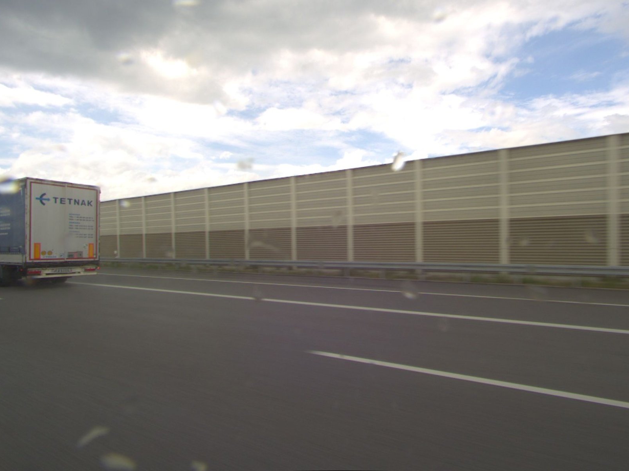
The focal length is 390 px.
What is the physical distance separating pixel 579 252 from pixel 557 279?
4.45ft

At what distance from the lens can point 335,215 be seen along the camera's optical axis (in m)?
22.2

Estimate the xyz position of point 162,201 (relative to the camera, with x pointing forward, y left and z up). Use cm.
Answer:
(3196, 1213, 259)

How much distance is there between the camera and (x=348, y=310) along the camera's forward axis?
9.14 metres

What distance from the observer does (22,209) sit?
50.1 feet

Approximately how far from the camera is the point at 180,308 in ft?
31.6

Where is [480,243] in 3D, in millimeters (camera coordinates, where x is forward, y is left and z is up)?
(17296, -7618, -364)

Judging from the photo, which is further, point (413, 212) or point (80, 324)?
point (413, 212)

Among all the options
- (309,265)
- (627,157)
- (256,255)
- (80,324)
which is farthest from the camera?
(256,255)

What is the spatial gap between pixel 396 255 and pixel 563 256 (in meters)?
7.53

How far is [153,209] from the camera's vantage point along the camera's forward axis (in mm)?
32718

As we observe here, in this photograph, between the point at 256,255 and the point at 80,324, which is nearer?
the point at 80,324

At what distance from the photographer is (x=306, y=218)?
923 inches

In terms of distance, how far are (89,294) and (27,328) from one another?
585 cm

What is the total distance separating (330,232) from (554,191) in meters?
11.3

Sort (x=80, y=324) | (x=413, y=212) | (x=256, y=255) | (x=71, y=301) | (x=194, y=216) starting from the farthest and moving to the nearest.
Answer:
(x=194, y=216) → (x=256, y=255) → (x=413, y=212) → (x=71, y=301) → (x=80, y=324)

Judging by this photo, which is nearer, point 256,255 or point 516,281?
point 516,281

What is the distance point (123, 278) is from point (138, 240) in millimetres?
15922

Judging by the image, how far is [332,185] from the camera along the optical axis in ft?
73.2

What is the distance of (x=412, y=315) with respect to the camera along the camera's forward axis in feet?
27.3

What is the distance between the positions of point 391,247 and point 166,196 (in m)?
20.0

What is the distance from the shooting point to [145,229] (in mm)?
33240

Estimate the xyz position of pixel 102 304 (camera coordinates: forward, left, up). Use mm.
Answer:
(10461, 5549, -1753)
